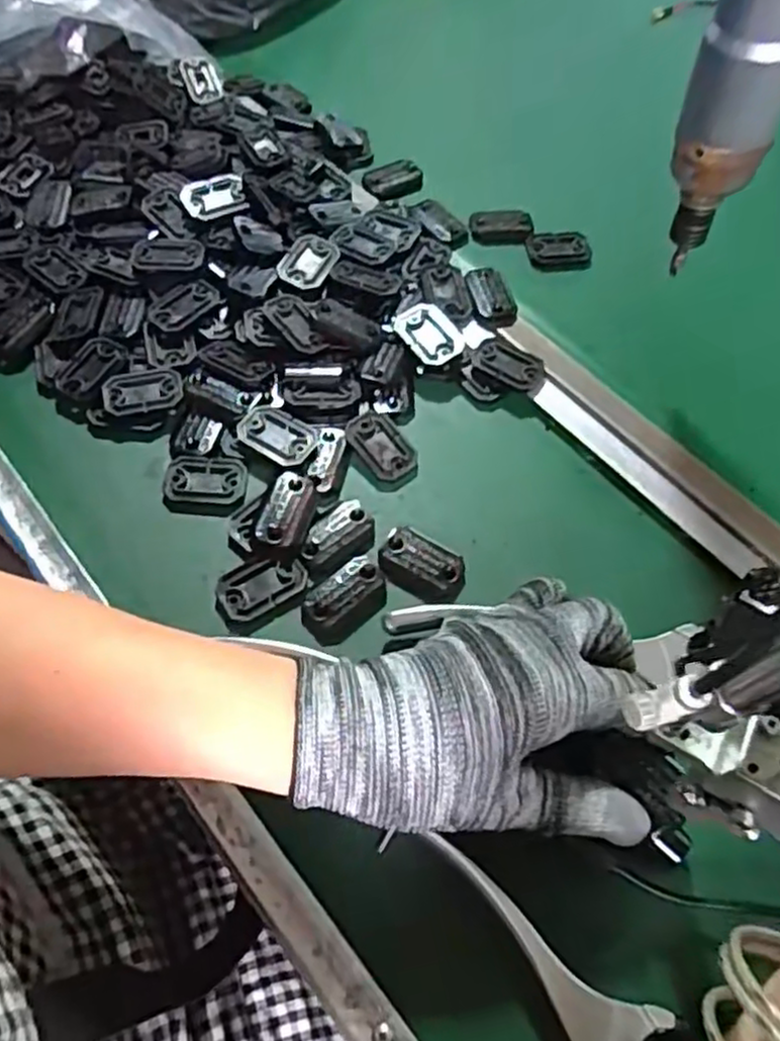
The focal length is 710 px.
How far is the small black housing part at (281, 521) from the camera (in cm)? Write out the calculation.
Endpoints: (301, 475), (270, 557)
Physical span: about 4.5 cm
Apparent span = sqrt((301 - 270)^2 + (557 - 475)^2) = 88 px
Distance = focal length * physical span / apparent span = 710 * 4.5 / 88 = 36.3 cm
